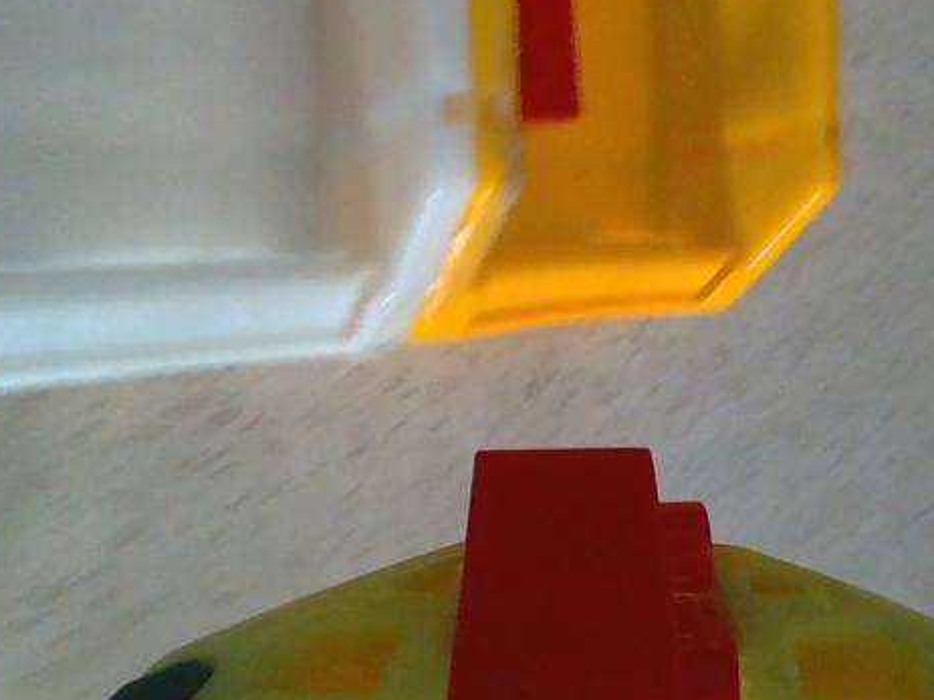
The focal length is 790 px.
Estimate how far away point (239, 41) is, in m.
0.214
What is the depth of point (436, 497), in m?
0.254
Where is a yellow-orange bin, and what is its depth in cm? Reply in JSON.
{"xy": [767, 198], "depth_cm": 24.9}
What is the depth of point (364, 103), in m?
0.194
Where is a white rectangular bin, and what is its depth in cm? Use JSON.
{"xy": [142, 77], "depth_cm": 20.1}
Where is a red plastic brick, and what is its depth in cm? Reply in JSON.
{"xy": [575, 592], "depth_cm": 7.4}
